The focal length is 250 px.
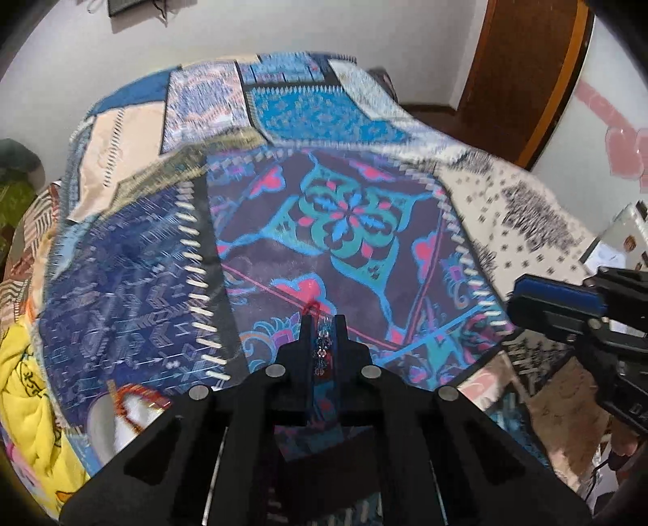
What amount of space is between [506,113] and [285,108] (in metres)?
1.750

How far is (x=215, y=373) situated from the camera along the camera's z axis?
0.393 ft

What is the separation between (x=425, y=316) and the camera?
0.159 meters

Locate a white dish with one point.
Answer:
[107,425]

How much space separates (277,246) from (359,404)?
111 mm

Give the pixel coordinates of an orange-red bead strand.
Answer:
[137,391]

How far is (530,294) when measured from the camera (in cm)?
9.1

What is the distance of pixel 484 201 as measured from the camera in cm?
21.0

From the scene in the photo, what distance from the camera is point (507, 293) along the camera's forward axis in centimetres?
17.1

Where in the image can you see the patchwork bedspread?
[340, 211]

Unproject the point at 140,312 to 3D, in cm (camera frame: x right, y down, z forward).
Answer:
(-12.0, 3.4, 12.6)

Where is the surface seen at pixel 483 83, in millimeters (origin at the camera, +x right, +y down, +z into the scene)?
(1184, -1326, 1214)

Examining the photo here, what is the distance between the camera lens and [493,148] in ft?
4.709

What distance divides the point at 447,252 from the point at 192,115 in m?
0.478

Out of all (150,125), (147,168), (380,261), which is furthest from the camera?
(150,125)

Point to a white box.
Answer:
(626, 239)

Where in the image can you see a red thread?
(311, 310)

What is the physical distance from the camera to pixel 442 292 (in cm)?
16.8

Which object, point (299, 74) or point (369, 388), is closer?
point (369, 388)

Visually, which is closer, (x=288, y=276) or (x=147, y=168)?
(x=288, y=276)

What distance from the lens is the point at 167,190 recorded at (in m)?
0.167

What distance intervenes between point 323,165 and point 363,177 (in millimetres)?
36
